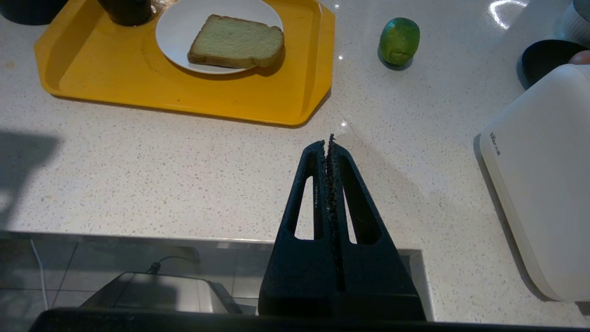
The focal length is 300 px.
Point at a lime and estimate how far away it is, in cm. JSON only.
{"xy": [400, 35], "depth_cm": 46.1}
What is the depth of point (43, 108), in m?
0.405
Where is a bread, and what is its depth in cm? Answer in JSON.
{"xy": [236, 43], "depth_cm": 45.2}
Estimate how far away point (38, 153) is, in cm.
37.3
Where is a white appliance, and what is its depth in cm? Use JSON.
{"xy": [535, 139], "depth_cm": 32.7}
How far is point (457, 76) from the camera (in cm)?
50.9
